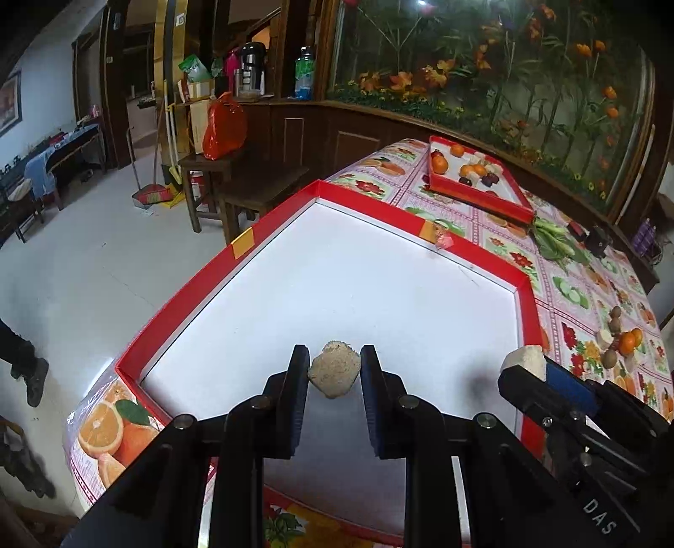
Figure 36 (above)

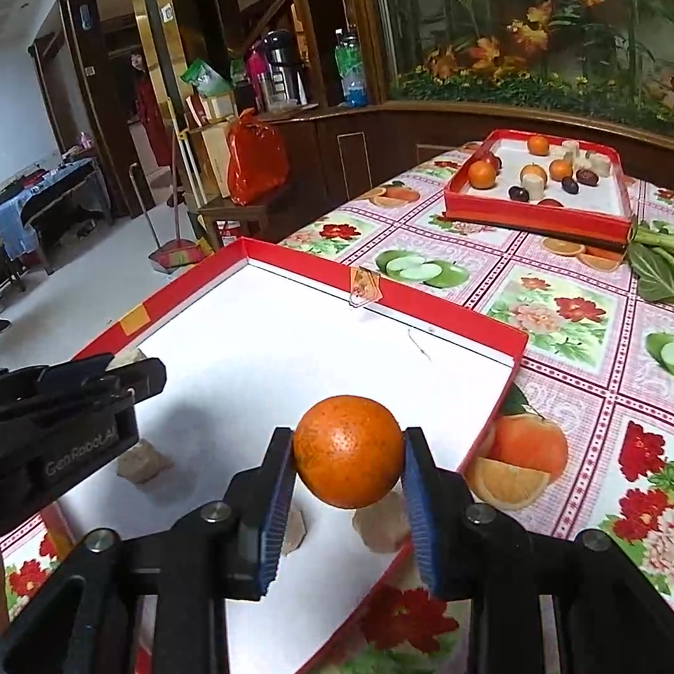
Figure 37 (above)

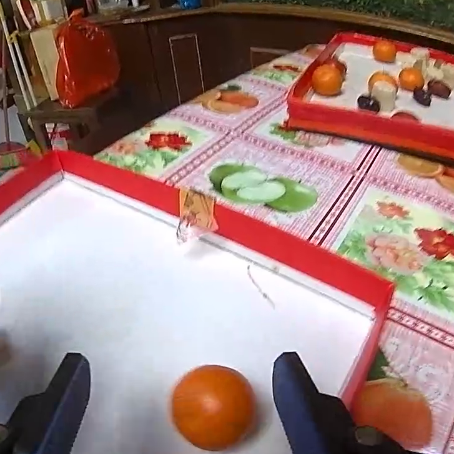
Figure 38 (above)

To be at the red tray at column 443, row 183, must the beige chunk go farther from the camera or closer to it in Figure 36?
Farther.
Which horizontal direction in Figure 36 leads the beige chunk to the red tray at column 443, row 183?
Right.
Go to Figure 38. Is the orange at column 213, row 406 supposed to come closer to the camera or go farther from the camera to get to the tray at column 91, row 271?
Farther.
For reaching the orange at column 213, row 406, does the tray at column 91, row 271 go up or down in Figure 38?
Down.
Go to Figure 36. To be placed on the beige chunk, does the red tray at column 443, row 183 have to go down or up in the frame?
Down.
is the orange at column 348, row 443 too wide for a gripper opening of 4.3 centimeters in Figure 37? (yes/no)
No.
